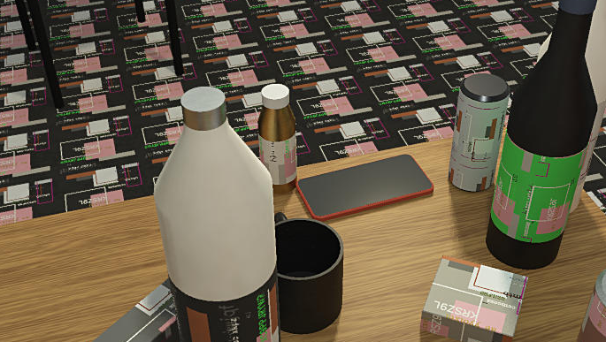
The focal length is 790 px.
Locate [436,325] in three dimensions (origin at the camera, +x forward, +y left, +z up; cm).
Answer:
(76.0, -12.8, -14.8)

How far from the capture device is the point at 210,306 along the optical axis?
605 mm

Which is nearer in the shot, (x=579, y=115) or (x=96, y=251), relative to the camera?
(x=579, y=115)

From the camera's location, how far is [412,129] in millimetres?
2235

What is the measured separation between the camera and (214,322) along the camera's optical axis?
61.7 cm

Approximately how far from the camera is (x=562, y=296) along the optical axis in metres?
0.80

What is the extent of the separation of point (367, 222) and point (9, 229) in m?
0.41

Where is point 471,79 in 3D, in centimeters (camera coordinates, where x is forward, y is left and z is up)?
(86.8, -18.3, 9.9)

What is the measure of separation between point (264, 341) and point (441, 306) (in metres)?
0.20

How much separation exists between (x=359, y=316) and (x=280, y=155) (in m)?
0.21

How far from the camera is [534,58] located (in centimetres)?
250.8

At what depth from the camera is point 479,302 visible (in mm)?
762

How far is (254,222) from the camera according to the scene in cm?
56.7

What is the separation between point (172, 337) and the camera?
2.441 ft

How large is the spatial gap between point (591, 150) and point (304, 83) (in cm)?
162.2
